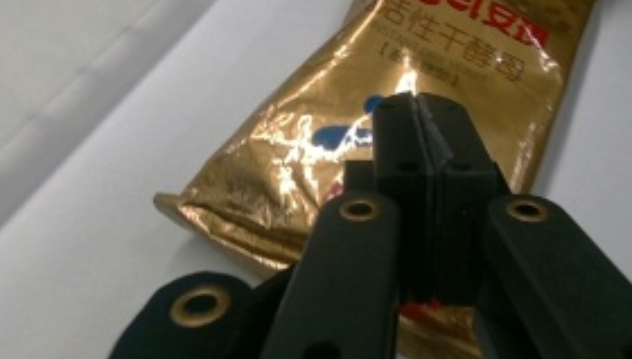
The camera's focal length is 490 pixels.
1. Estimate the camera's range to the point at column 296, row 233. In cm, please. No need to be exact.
approx. 13 centimetres
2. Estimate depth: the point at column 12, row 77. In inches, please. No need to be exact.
approx. 7 inches
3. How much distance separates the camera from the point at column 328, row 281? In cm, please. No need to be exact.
approx. 6 centimetres
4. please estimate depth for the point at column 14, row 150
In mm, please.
approx. 180 millimetres
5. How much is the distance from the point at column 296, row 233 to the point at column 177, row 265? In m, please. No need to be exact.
approx. 0.04 metres
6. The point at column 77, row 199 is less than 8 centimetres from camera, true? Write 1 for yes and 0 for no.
0
